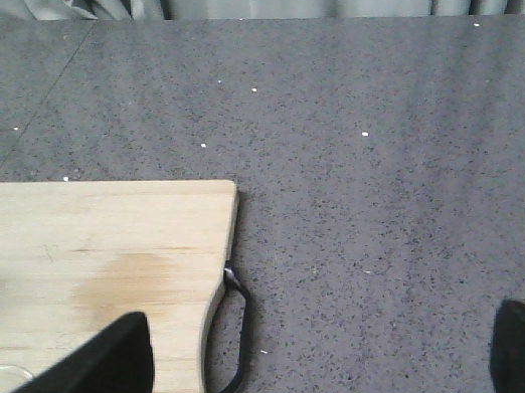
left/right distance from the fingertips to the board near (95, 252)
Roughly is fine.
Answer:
Around 160 millimetres left.
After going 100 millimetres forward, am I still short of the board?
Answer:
yes
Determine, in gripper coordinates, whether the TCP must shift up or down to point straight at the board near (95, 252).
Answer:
It's down in the gripper's frame.
